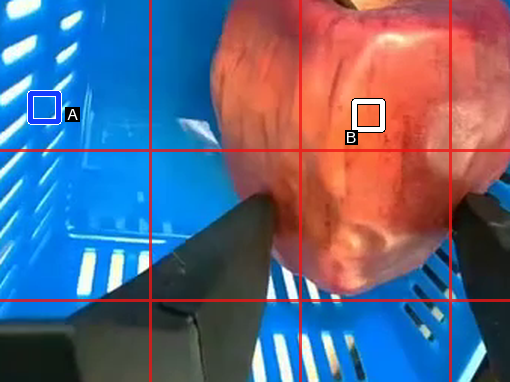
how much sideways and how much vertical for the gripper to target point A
Left 3.3in, up 0.7in.

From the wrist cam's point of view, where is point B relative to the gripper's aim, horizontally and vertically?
Left 0.1in, up 1.1in.

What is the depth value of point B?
3.5in.

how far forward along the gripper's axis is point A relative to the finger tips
1.1in.

